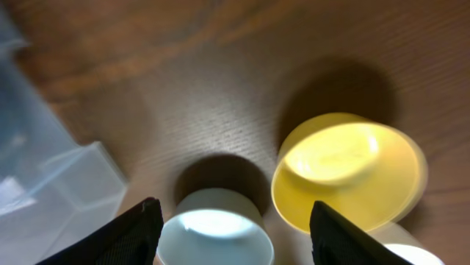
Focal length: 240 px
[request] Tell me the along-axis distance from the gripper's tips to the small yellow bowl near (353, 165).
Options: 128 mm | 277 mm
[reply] 128 mm
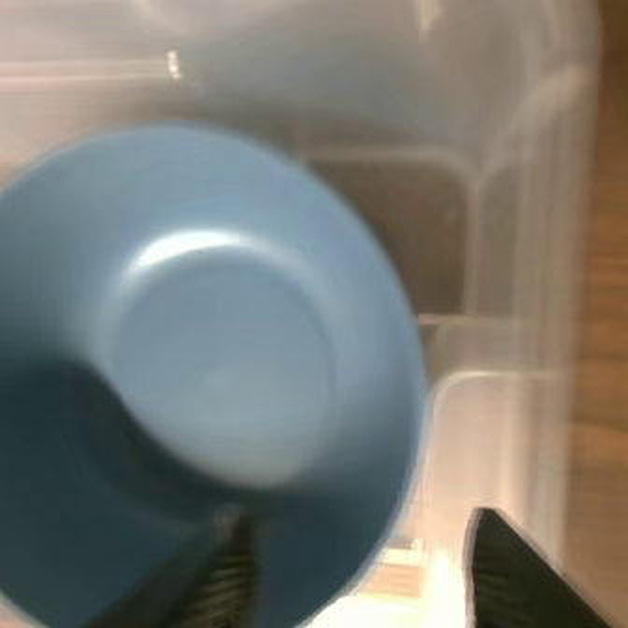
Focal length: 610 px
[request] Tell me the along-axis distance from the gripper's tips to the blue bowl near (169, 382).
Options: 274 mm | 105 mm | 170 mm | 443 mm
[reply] 170 mm
